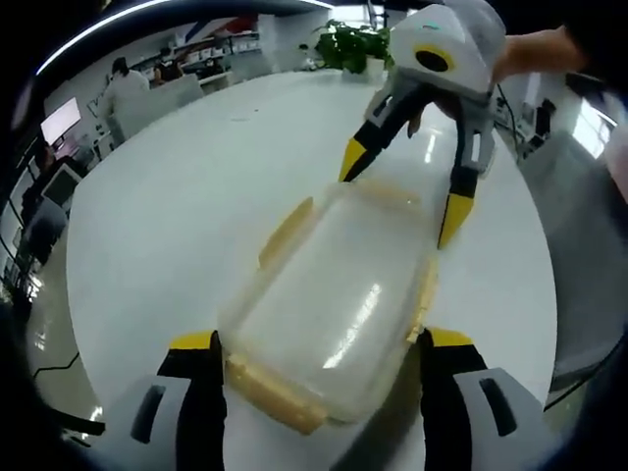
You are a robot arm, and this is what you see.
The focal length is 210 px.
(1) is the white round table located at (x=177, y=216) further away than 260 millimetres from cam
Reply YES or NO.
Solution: NO
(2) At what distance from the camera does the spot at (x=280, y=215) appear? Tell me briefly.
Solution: Maybe 185 millimetres.
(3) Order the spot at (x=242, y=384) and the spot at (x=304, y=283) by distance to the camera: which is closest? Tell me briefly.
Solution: The closer one is the spot at (x=242, y=384).
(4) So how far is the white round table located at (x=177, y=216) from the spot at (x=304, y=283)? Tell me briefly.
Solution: I get 163 millimetres.
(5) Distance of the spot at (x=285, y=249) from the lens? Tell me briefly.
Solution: It's roughly 158 millimetres from the lens.
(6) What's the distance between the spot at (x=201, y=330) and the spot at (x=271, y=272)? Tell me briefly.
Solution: Close to 68 millimetres.
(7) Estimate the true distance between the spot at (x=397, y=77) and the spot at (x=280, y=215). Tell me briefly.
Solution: My estimate is 166 millimetres.
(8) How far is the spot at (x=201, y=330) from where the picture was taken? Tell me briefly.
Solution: 118 millimetres.
